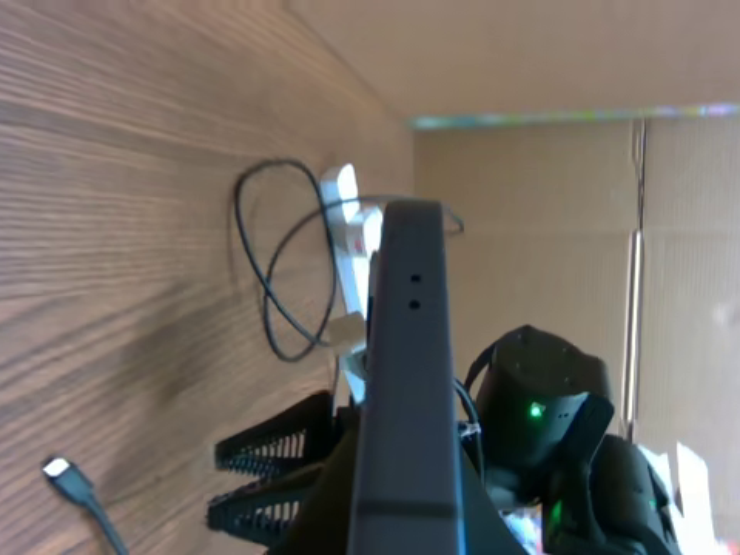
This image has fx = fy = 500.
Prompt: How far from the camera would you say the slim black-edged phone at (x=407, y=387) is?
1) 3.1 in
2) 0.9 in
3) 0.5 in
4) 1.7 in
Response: 1

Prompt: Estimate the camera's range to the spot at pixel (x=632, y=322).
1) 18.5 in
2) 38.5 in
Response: 2

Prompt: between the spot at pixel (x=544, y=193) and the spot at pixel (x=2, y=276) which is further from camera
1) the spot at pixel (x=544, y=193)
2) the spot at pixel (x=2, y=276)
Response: 1

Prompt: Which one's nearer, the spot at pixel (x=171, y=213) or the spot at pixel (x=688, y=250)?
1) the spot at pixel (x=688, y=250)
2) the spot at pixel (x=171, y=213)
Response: 2

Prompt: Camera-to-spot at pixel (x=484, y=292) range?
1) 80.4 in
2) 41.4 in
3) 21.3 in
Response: 2

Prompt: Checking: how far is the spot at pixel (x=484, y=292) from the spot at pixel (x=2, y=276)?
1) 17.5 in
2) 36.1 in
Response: 2

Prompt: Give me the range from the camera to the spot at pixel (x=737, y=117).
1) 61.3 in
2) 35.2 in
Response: 2

